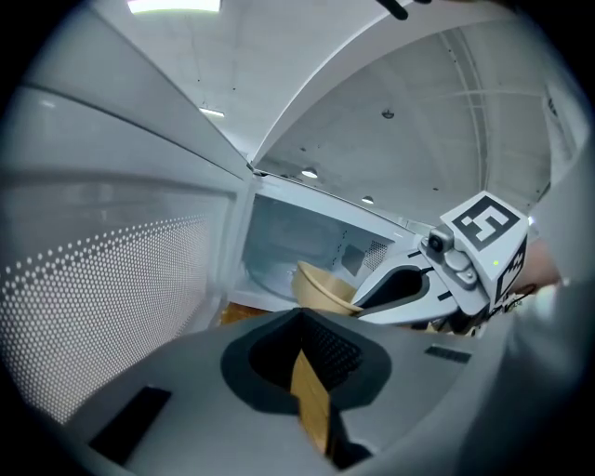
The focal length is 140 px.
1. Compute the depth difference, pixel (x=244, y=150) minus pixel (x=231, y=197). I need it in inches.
Seen from the camera, pixel (x=244, y=150) lies further off than pixel (x=231, y=197) by about 149.8in.
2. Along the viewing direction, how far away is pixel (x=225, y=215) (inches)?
Measured from the camera, pixel (x=225, y=215) is 5.8in away.
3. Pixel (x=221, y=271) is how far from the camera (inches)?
The camera is separated from pixel (x=221, y=271) by 7.1in.
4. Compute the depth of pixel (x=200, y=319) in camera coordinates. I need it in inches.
The z-distance from the camera to pixel (x=200, y=319) is 5.4in.
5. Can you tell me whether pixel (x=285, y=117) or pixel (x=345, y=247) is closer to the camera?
Between pixel (x=285, y=117) and pixel (x=345, y=247), the lens is nearest to pixel (x=345, y=247).
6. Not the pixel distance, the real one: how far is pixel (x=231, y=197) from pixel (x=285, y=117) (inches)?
The segment joining pixel (x=231, y=197) and pixel (x=285, y=117) has a length of 82.7in.
